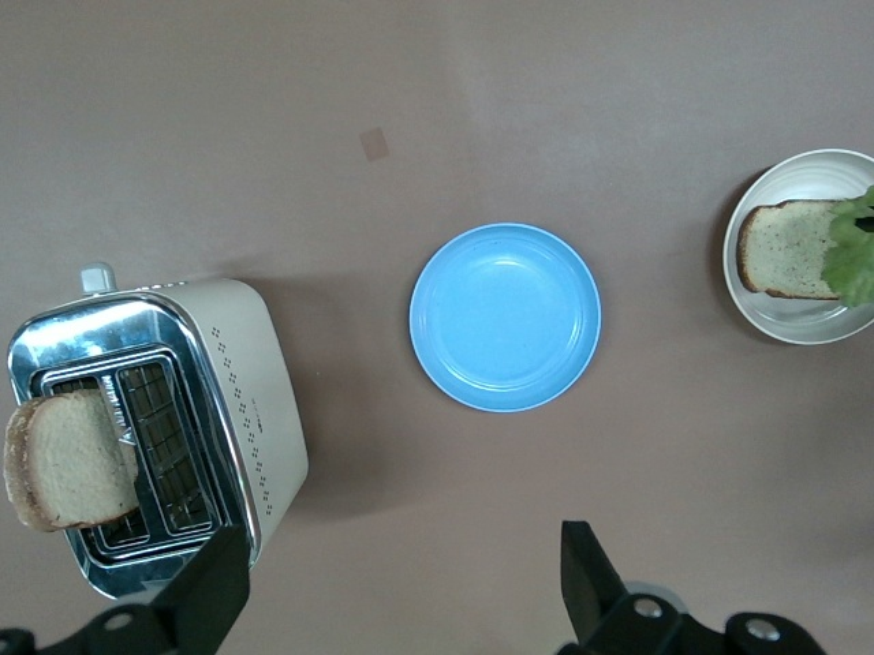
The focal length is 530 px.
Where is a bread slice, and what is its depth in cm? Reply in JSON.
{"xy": [68, 470], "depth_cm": 38.0}
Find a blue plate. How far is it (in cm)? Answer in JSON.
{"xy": [505, 307], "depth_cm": 56.2}
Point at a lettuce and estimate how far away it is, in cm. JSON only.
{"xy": [848, 272], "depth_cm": 48.7}
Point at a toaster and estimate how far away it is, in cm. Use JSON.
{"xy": [183, 360], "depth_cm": 39.7}
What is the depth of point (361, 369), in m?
0.584
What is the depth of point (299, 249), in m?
0.563
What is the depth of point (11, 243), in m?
0.562
